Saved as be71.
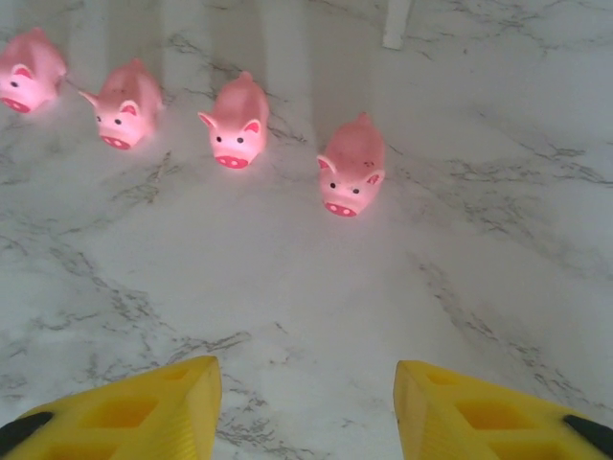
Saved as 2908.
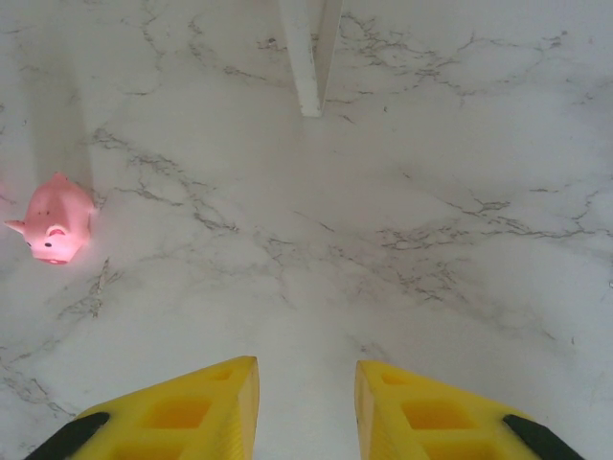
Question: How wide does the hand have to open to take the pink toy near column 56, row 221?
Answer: About 4.2 cm.

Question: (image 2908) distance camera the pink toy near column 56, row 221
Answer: About 20.3 cm.

